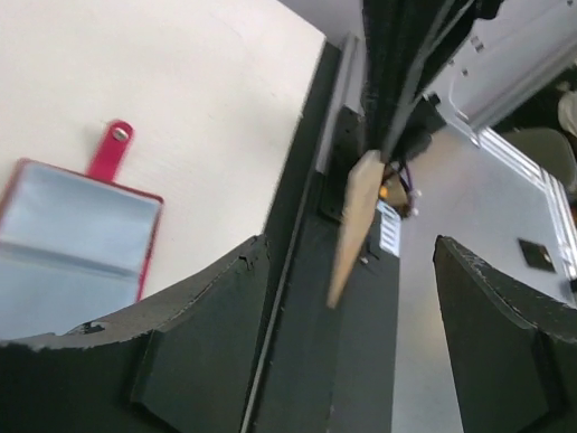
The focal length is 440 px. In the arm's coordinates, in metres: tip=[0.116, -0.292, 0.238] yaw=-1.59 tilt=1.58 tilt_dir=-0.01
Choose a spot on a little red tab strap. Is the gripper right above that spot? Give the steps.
Little red tab strap: at (112, 148)
Spot straight below the gripper: (143, 398)
Offset right in the picture ≈ -0.084 m
Offset up in the picture ≈ 0.178 m
Picture right, in the arm's axes = (cos(yaw), sin(yaw)) = (cos(-1.59), sin(-1.59)) = (-0.019, -1.000)
Picture up, in the arm's axes = (-sin(yaw), cos(yaw)) = (1.000, -0.019)
Move = offset right * picture right + offset up * picture up = -0.084 * (-0.019, -1.000) + 0.178 * (1.000, -0.019) = (0.180, 0.081) m
New position = tip + move = (0.116, -0.292) + (0.180, 0.081) = (0.296, -0.211) m
Distance to move = sqrt(0.180^2 + 0.081^2) = 0.197 m
Lined up (within 0.02 m)? 0.197 >= 0.02, so no
